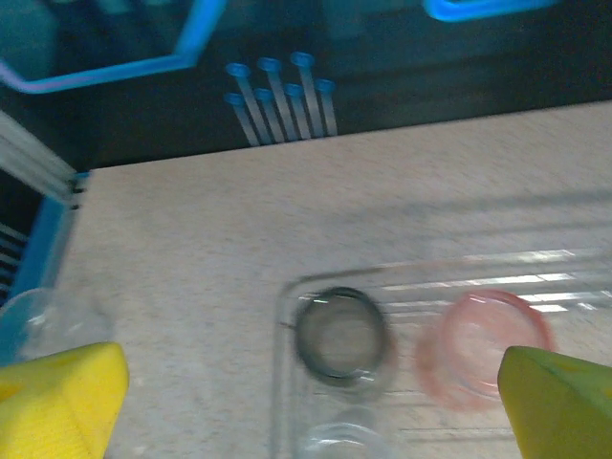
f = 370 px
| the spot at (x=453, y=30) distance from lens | 0.37 metres |
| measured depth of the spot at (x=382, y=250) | 0.42 metres |
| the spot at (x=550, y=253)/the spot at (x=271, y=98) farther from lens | the spot at (x=271, y=98) |
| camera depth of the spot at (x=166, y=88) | 0.44 metres |
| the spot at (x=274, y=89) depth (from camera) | 0.44 metres |
